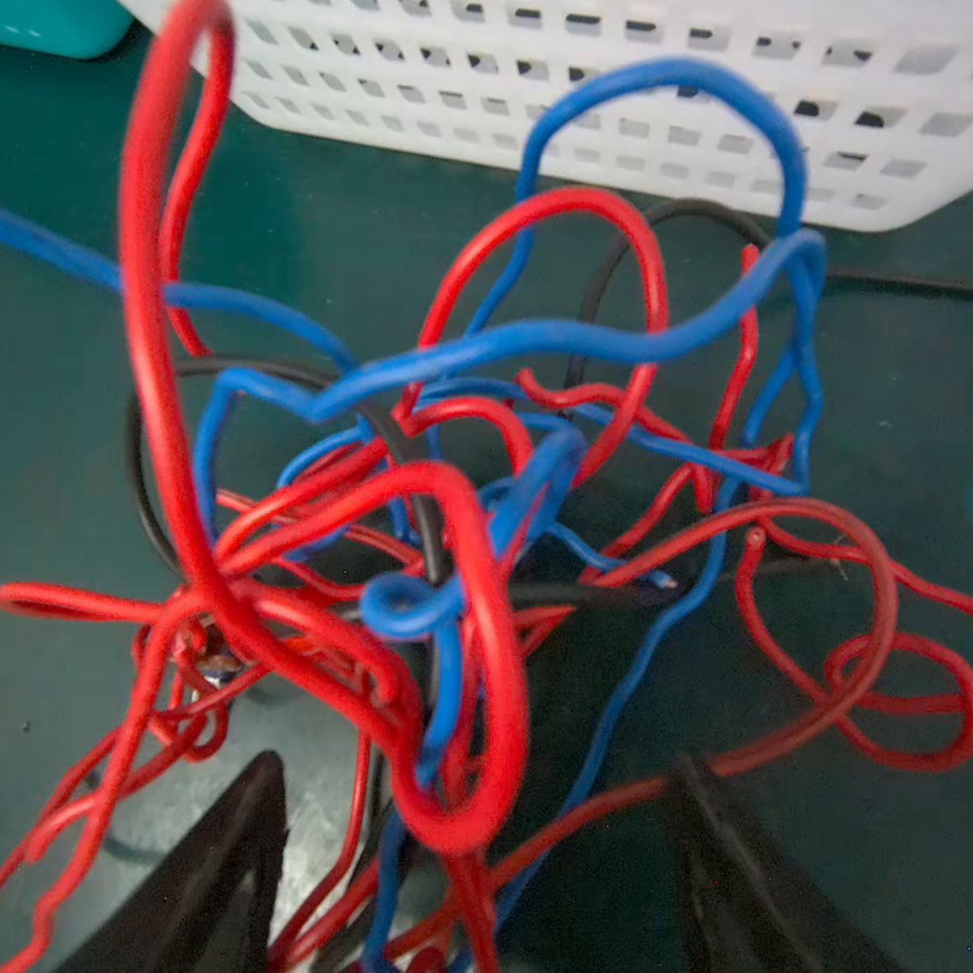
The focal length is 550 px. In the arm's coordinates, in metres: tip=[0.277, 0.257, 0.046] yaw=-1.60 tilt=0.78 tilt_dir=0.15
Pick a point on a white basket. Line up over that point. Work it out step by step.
White basket: at (925, 92)
Spot straight below the gripper: (467, 780)
Offset right in the image ~ 0.085 m
Offset up in the image ~ 0.108 m
Image right, in the arm's axes = (cos(yaw), sin(yaw)) = (cos(-1.60), sin(-1.60)) = (-0.029, -1.000)
Image up, in the arm's axes = (-sin(yaw), cos(yaw)) = (1.000, -0.029)
Move = offset right * image right + offset up * image up = 0.085 * (-0.029, -1.000) + 0.108 * (1.000, -0.029) = (0.106, -0.088) m
Target = tip + move = (0.277, 0.257) + (0.106, -0.088) = (0.383, 0.169) m
Distance to move = sqrt(0.106**2 + (-0.088)**2) = 0.138 m
Lined up before moving (within 0.02 m)? 0.138 >= 0.02, so no
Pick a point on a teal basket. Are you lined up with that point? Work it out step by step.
Teal basket: at (82, 35)
Spot straight below the gripper: (467, 780)
Offset right in the image ~ -0.134 m
Offset up in the image ~ 0.209 m
Image right, in the arm's axes = (cos(yaw), sin(yaw)) = (cos(-1.60), sin(-1.60)) = (-0.029, -1.000)
Image up, in the arm's axes = (-sin(yaw), cos(yaw)) = (1.000, -0.029)
Move = offset right * image right + offset up * image up = -0.134 * (-0.029, -1.000) + 0.209 * (1.000, -0.029) = (0.213, 0.128) m
Target = tip + move = (0.277, 0.257) + (0.213, 0.128) = (0.490, 0.385) m
Distance to move = sqrt(0.213**2 + 0.128**2) = 0.249 m
Lined up (within 0.02 m)? 0.249 >= 0.02, so no
